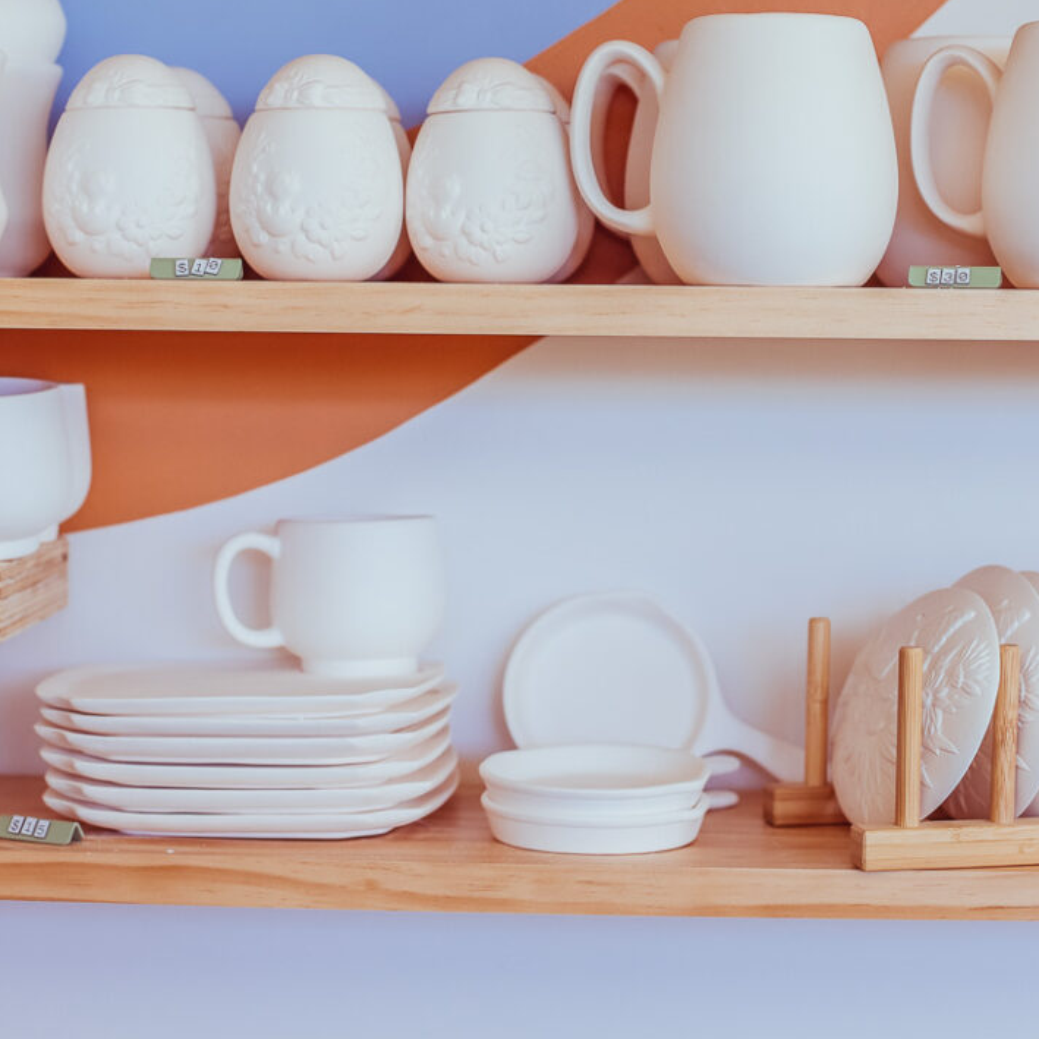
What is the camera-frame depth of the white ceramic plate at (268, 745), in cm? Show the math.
Edges: (38, 735), (449, 732)
Real size across the line of sight ≈ 26.5 cm
Apparent size = √((449 − 38)² + (735 − 732)²) = 411 px
Focal length ≈ 1750 px
Depth = focal length × real size ÷ apparent size = 1750 × 26.5 ÷ 411 = 112.8 cm
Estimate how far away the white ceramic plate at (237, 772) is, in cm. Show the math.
Edges: (44, 762), (445, 749)
Real size across the line of sight ≈ 26.0 cm
Apparent size = √((445 − 44)² + (762 − 749)²) = 401 px
Depth = focal length × real size ÷ apparent size = 1750 × 26.0 ÷ 401 = 113.5 cm
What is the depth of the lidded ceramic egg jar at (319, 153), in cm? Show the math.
Edges: (319, 53), (319, 281)
Real size across the line of sight ≈ 14.3 cm
Apparent size = 281 − 53 = 228 px
Depth = focal length × real size ÷ apparent size = 1750 × 14.3 ÷ 228 = 109.8 cm
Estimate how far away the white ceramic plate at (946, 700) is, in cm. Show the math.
Edges: (972, 591), (856, 824)
Real size across the line of sight ≈ 16.6 cm
Apparent size = √((972 − 856)² + (824 − 591)²) = 260 px
Depth = focal length × real size ÷ apparent size = 1750 × 16.6 ÷ 260 = 111.7 cm
